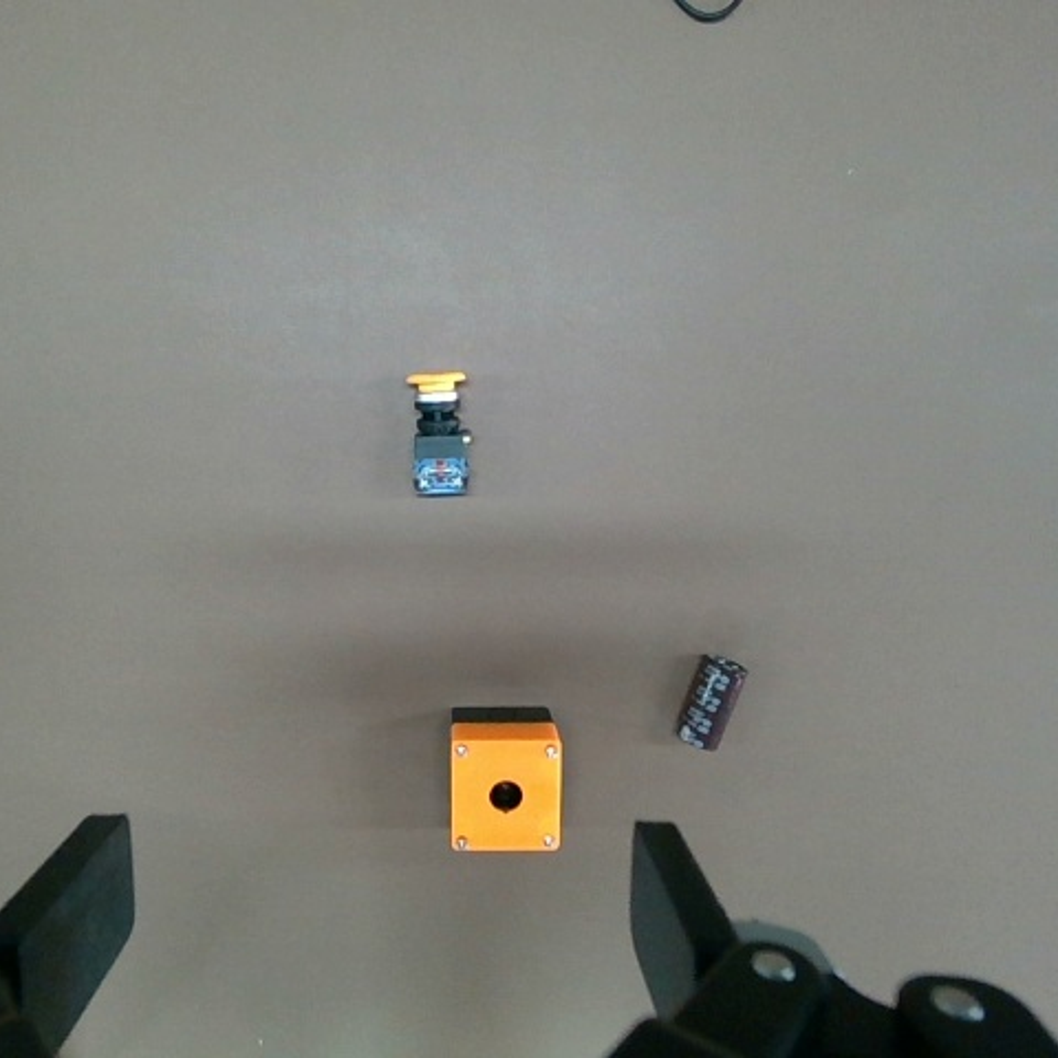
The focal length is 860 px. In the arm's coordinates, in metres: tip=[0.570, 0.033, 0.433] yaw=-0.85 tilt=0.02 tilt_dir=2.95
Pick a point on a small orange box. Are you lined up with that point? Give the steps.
Small orange box: at (508, 750)
Where the gripper would land: (434, 538)
Offset right in the picture ~ 0.047 m
Offset up in the picture ~ -0.132 m
Picture right, in the arm's axes = (cos(yaw), sin(yaw)) = (cos(-0.85), sin(-0.85)) = (0.660, -0.751)
Picture up, in the arm's axes = (-sin(yaw), cos(yaw)) = (0.751, 0.660)
Move = offset right * picture right + offset up * picture up = 0.047 * (0.660, -0.751) + (-0.132) * (0.751, 0.660) = (-0.068, -0.122) m
Goal = tip + move = (0.570, 0.033) + (-0.068, -0.122) = (0.502, -0.089) m
Distance to move = sqrt((-0.068)**2 + (-0.122)**2) = 0.140 m
Lined up (within 0.02 m)? 0.140 >= 0.02, so no
